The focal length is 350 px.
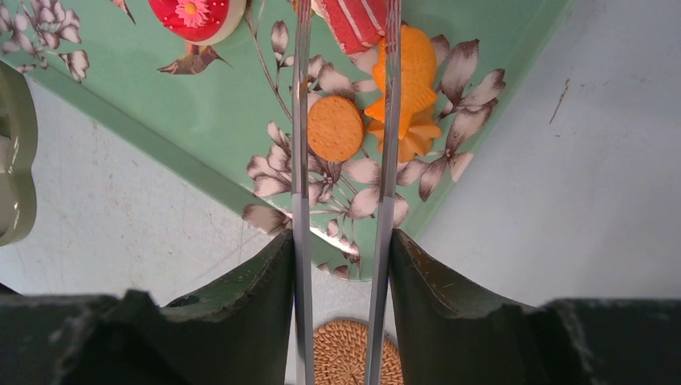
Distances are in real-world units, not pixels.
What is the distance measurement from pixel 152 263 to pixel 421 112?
0.982ft

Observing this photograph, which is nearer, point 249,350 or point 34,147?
point 249,350

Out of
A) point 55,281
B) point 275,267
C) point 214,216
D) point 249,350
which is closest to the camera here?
point 249,350

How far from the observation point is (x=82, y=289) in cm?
39.5

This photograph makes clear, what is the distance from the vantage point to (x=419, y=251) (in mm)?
112

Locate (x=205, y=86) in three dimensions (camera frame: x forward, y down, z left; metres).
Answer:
(0.264, -0.082, 0.106)

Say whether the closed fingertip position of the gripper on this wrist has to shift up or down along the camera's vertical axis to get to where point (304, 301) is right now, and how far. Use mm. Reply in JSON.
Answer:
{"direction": "down", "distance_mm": 22}

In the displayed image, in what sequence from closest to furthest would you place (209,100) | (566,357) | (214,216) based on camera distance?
(566,357)
(209,100)
(214,216)

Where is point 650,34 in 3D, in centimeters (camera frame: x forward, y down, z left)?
(17.5, -8.1, -15.7)

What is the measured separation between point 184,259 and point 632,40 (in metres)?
0.366

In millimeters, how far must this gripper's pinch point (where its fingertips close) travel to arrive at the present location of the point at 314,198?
113

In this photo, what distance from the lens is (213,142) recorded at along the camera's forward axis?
27.6cm

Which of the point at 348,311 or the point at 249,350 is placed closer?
the point at 249,350

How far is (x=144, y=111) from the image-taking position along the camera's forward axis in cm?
29.1

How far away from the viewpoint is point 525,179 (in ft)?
0.696

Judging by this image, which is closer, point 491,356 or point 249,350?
point 491,356

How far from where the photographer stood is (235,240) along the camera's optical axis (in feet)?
0.988

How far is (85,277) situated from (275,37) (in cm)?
35.2

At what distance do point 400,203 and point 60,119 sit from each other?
13.29 inches

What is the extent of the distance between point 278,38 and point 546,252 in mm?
226

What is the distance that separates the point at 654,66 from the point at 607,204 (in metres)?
0.077

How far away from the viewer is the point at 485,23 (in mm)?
194

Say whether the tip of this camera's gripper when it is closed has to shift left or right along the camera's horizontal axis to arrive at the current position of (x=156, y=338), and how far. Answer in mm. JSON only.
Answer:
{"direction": "left", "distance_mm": 24}

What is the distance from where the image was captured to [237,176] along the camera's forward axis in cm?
27.8

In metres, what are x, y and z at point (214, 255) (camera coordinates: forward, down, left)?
(0.314, 0.057, 0.117)

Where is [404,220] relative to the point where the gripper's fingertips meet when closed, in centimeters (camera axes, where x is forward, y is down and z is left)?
(9.2, 0.2, -4.3)

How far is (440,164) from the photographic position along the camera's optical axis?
0.729 feet
